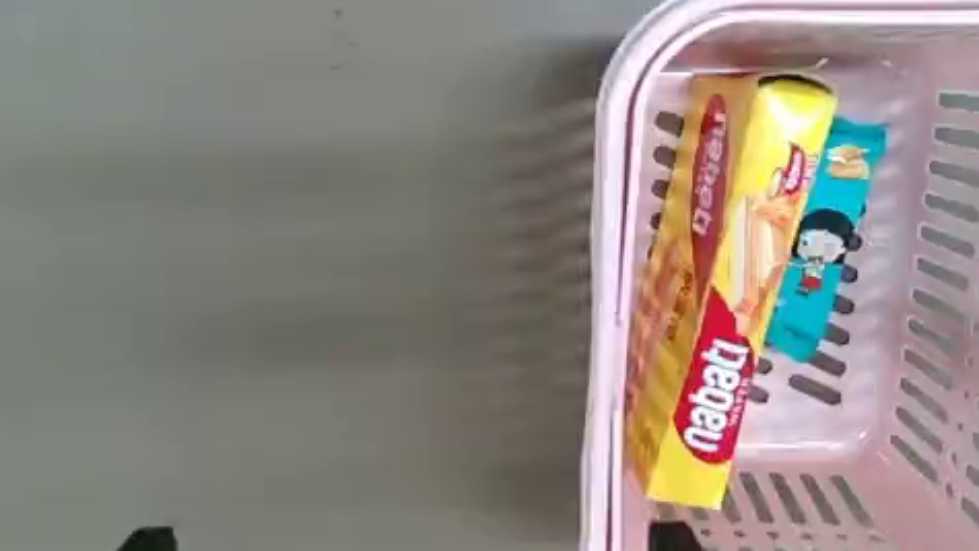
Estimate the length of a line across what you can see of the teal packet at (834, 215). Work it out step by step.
Real size ≈ 12.5 cm
Opposite edges: (791, 357), (863, 125)
Size in pixels = sqrt((863 - 791)^2 + (357 - 125)^2) = 243 px
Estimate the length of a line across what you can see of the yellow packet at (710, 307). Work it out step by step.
Real size ≈ 19.9 cm
Opposite edges: (663, 501), (767, 76)
Size in pixels = sqrt((767 - 663)^2 + (501 - 76)^2) = 438 px
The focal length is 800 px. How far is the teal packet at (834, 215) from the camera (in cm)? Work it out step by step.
Distance = focal length * real size / size in pixels = 800 * 12.5 / 243 = 41.2 cm
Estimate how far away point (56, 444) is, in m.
0.494
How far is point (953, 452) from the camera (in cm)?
38.2
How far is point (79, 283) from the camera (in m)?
0.467
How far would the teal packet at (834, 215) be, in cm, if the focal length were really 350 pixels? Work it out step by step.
Distance = focal length * real size / size in pixels = 350 * 12.5 / 243 = 18.0 cm
